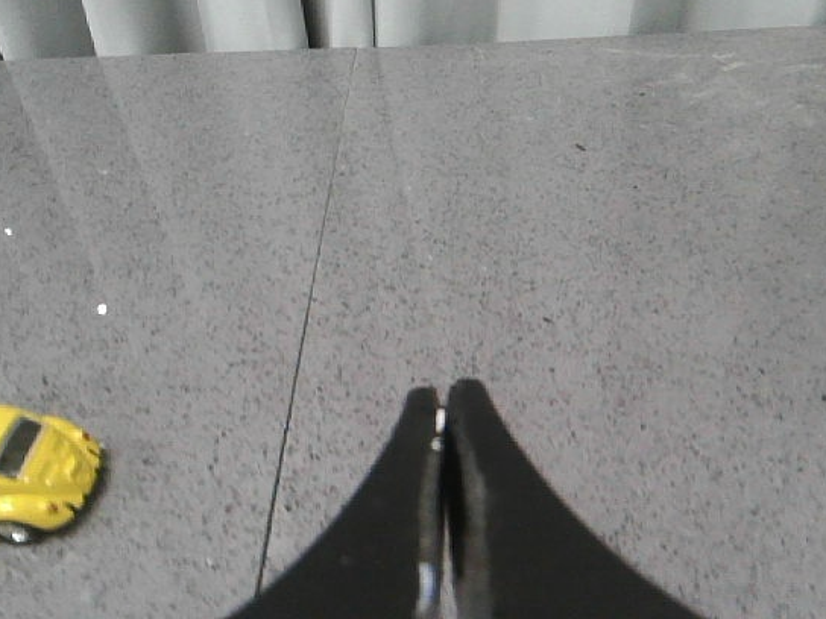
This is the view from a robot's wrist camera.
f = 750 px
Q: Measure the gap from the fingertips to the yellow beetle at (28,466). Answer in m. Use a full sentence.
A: The distance separating the yellow beetle at (28,466) from the fingertips is 0.235 m.
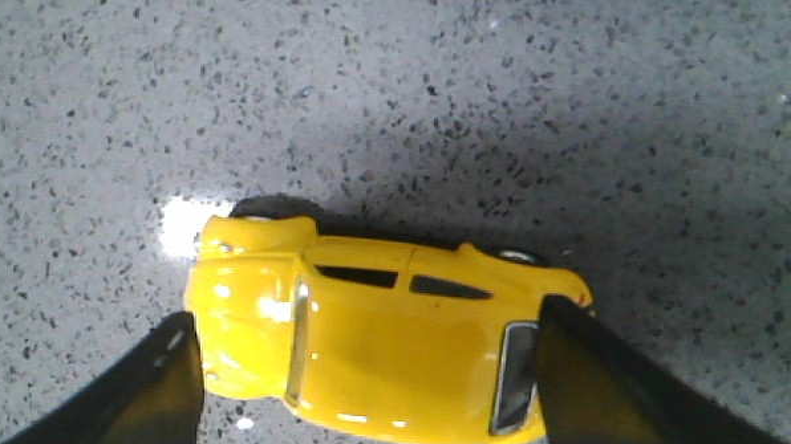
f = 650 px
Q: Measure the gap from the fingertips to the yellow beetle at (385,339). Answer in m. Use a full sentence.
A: The distance separating the yellow beetle at (385,339) from the fingertips is 0.028 m.
